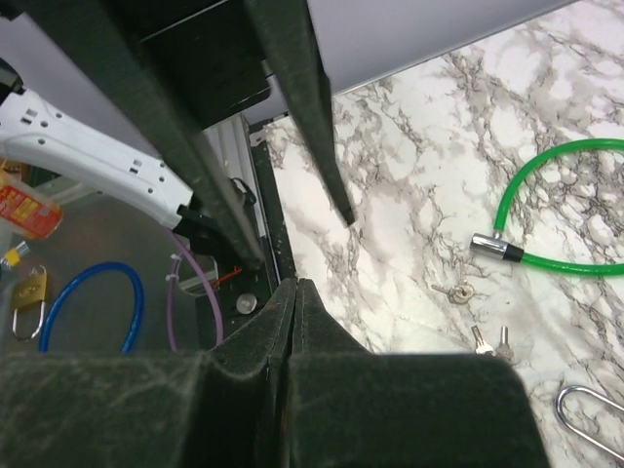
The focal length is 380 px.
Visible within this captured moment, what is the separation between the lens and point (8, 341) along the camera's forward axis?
611 millimetres

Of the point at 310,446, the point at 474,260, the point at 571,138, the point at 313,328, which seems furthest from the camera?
the point at 571,138

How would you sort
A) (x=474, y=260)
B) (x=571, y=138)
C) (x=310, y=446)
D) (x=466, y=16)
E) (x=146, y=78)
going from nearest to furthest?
1. (x=310, y=446)
2. (x=146, y=78)
3. (x=474, y=260)
4. (x=571, y=138)
5. (x=466, y=16)

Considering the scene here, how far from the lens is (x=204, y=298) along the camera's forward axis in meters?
0.55

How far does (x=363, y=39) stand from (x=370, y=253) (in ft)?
1.25

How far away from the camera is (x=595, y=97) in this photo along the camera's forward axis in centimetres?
53.0

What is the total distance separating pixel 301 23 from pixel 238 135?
23.92 inches

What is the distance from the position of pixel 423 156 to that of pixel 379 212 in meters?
0.11

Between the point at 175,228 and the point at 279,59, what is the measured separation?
375 mm

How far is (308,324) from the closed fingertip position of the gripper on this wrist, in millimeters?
54

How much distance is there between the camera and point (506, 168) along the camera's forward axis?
20.34 inches

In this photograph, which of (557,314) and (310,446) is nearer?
(310,446)

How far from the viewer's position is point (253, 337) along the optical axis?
8.7 centimetres

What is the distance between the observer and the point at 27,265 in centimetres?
68.4

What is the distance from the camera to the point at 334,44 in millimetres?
645

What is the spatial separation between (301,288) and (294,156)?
527 mm

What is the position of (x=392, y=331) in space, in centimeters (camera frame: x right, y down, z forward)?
(9.3, 11.4, 45.6)

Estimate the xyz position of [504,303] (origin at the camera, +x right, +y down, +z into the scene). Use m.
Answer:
(0.218, 0.077, 0.436)

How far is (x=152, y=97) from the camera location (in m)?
0.12

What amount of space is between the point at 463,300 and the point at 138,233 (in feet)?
1.70

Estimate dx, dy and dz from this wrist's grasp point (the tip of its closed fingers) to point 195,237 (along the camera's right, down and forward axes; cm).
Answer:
(-13.9, -1.8, 31.7)

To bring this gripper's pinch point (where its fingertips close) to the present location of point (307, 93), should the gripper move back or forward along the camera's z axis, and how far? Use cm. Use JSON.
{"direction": "back", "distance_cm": 2.5}

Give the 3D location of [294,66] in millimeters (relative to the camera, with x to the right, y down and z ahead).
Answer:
(-6, -54, 122)

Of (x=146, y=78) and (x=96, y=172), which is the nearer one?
(x=146, y=78)

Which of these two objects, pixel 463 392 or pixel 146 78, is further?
pixel 146 78

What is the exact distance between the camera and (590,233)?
17.54 inches

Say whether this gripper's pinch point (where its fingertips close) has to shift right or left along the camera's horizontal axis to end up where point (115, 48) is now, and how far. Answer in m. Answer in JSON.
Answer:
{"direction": "left", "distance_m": 0.053}
